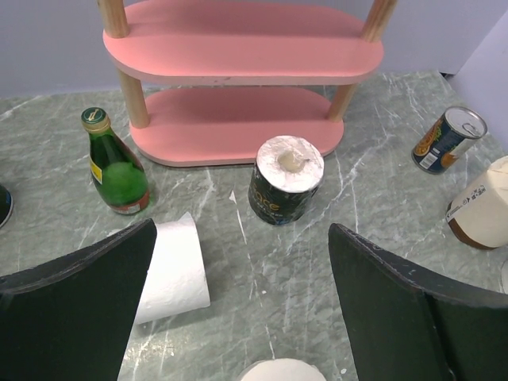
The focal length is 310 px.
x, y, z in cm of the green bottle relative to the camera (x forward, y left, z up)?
(40.1, 17.3, 2.1)
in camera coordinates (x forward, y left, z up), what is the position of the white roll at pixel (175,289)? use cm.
(33.9, 8.4, -10.6)
